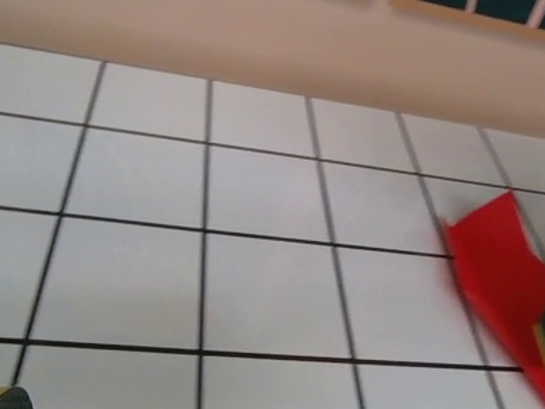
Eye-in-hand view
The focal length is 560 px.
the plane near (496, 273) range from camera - 0.431 m
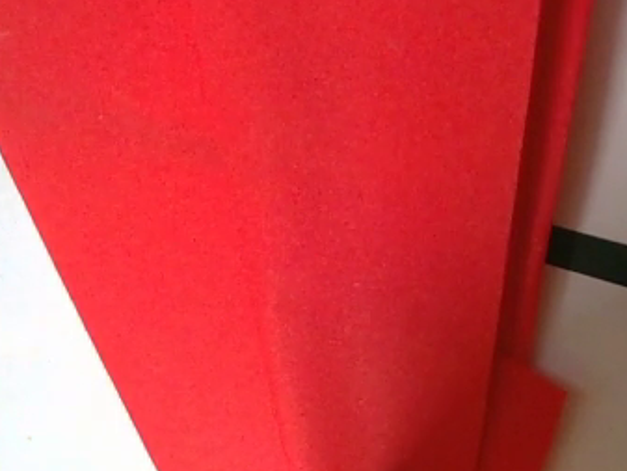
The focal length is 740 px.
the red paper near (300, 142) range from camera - 0.082 m
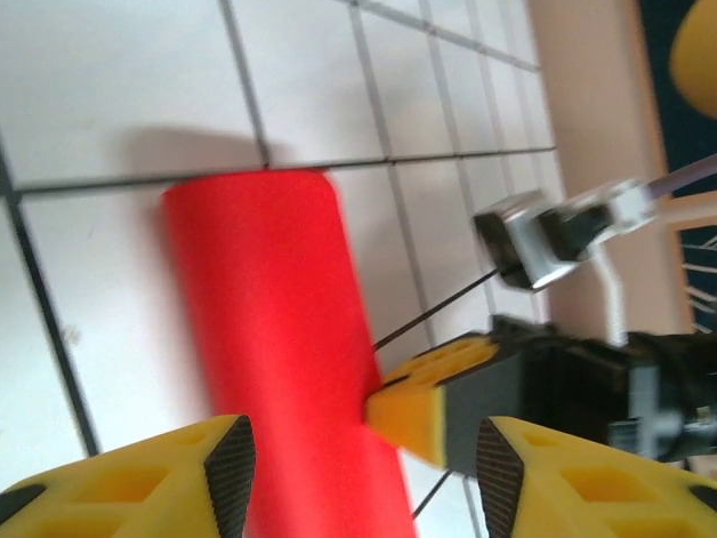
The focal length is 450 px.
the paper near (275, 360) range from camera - 0.166 m
